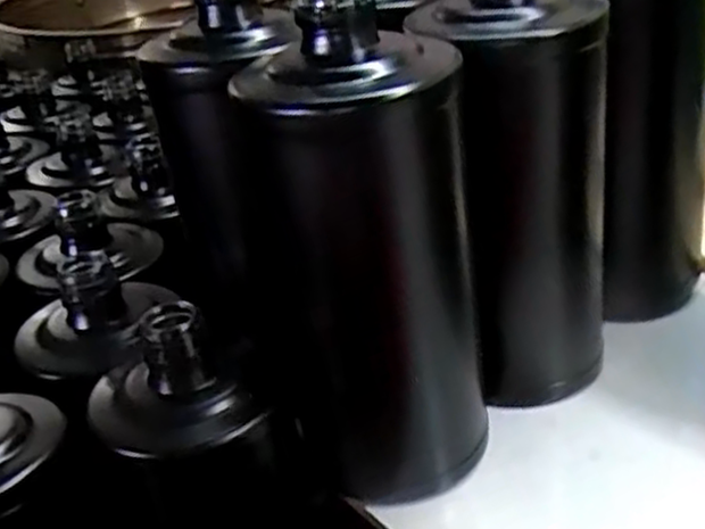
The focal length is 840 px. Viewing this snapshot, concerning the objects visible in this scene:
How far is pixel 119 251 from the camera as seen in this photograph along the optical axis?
461 millimetres

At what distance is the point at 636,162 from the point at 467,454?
0.17 metres

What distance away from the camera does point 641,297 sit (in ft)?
1.40

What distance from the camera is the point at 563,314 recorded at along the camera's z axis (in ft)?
1.19

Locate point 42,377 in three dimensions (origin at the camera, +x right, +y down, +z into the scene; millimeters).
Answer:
(-133, 49, 363)

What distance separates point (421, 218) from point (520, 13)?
0.289 ft

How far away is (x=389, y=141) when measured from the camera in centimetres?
27.0

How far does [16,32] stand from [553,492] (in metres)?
0.70

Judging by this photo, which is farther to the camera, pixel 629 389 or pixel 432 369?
pixel 629 389

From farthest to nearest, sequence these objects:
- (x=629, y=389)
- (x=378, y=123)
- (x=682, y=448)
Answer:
(x=629, y=389) > (x=682, y=448) > (x=378, y=123)

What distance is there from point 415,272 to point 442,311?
0.02 metres

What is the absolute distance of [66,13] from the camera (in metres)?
1.01

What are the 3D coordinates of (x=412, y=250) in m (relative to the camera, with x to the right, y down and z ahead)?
(0.021, -0.005, 0.302)

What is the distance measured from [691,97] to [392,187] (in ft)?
0.60

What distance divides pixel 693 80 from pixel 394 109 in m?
0.19

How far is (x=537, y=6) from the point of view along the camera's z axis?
319 millimetres

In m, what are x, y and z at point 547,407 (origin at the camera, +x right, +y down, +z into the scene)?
(0.089, 0.066, 0.379)

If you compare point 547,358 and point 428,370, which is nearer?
point 428,370

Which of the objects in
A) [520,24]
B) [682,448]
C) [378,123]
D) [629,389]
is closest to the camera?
[378,123]

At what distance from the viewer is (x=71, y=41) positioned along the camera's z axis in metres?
0.75

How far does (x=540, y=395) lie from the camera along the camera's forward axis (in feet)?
1.24

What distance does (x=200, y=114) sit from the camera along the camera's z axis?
0.34 meters

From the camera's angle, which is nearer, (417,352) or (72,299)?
(417,352)
